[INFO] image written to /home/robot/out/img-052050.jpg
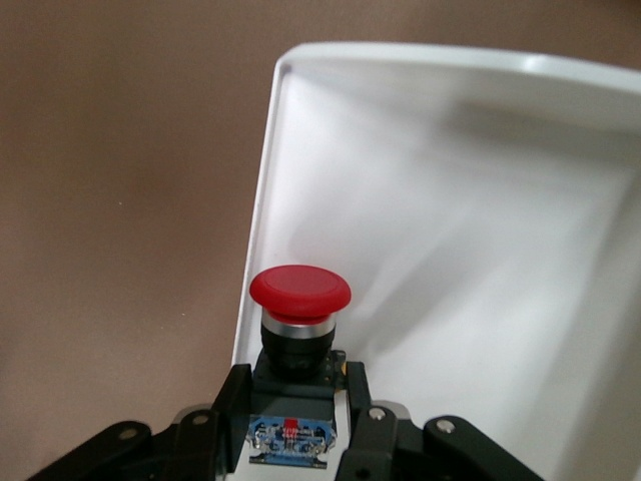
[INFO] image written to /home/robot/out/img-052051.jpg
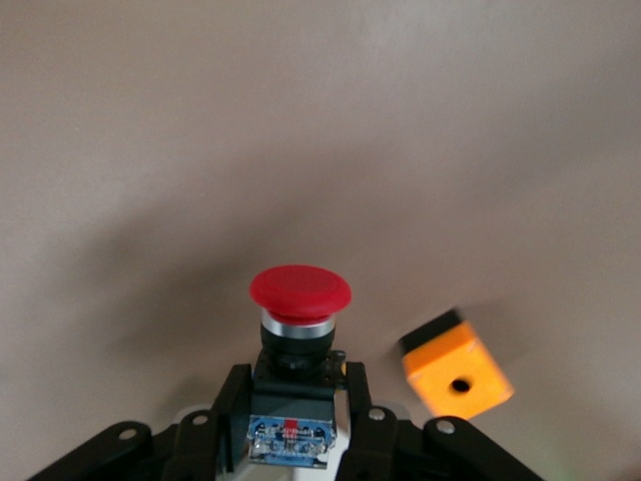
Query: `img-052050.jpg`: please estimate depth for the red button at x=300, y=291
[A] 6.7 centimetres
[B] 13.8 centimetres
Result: B
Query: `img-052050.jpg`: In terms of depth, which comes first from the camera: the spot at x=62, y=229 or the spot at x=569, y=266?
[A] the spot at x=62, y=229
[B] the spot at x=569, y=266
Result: B
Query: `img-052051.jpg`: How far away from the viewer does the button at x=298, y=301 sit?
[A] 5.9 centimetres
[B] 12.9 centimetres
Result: B
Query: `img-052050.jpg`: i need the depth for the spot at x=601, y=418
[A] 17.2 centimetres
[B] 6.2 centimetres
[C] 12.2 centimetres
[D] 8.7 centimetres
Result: A
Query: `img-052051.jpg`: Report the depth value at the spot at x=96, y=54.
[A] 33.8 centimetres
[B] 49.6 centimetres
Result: A
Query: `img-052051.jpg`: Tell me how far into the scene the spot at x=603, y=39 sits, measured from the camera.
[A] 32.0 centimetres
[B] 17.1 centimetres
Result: A
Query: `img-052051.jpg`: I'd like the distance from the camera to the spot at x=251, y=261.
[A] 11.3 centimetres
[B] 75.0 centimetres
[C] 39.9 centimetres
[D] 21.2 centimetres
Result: C
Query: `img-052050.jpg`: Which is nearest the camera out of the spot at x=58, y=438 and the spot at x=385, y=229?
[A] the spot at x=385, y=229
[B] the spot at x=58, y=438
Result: A
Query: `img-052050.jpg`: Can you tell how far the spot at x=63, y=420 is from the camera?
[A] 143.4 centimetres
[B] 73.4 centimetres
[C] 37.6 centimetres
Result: C
